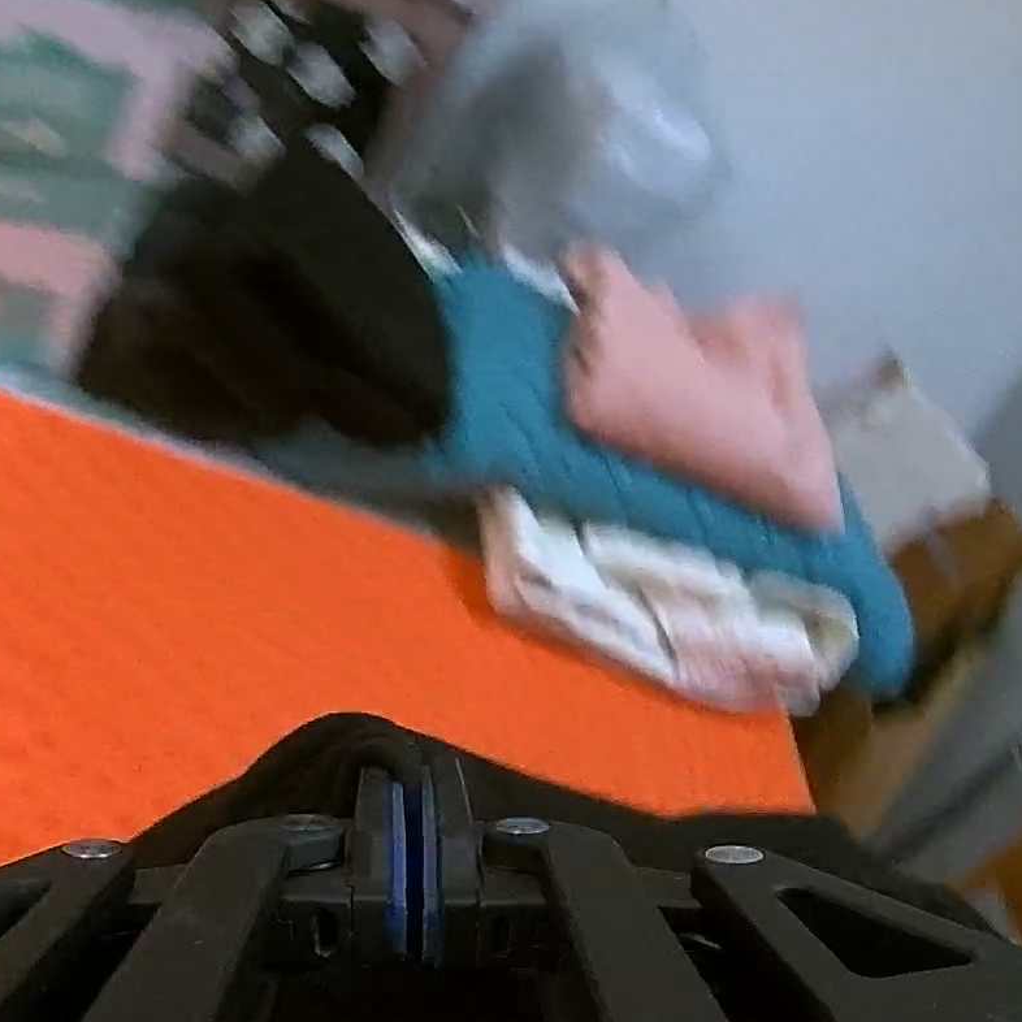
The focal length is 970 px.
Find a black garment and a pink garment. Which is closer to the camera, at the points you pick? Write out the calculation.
Black garment: at (262, 311), depth ≈ 54.6 cm
Pink garment: at (709, 399), depth ≈ 60.6 cm
Compare the depths: 54.6 < 60.6
Closer to the camera: black garment
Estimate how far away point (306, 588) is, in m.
0.574
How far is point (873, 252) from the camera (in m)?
1.249
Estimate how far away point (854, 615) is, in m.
0.655
